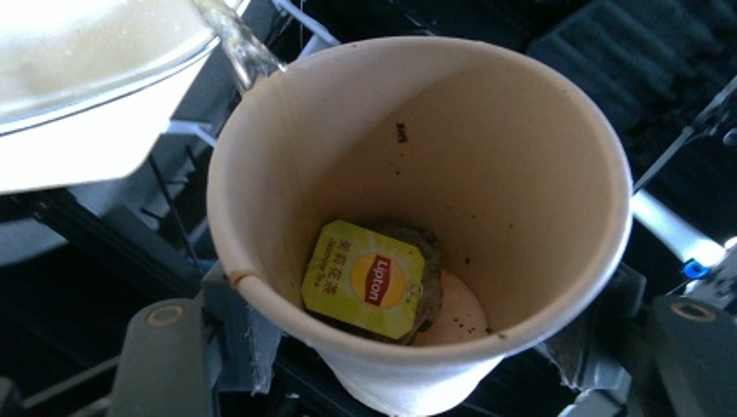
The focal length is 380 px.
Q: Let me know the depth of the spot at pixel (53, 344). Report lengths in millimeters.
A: 1004 mm.
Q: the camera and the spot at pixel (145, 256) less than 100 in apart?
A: Yep.
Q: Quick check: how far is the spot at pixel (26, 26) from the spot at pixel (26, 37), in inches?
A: 0.3 in.
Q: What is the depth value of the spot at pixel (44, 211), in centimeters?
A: 123.8 cm.
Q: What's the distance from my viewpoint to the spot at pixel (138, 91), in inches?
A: 13.0 in.
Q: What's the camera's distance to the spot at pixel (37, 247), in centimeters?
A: 120.5 cm.
